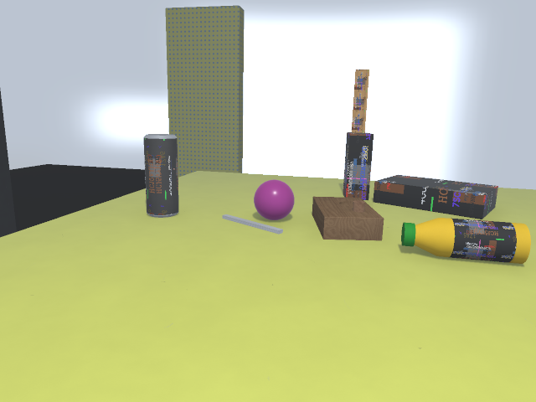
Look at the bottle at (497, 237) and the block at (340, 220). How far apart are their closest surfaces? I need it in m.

~0.04 metres

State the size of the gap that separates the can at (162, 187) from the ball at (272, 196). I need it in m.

~0.13 metres

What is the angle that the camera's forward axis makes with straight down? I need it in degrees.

~78 degrees

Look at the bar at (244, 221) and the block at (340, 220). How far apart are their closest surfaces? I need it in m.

~0.06 metres

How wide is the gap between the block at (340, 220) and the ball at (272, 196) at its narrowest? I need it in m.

~0.04 metres

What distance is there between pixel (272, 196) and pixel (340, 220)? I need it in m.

~0.12 metres

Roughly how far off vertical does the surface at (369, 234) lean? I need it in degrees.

~0 degrees

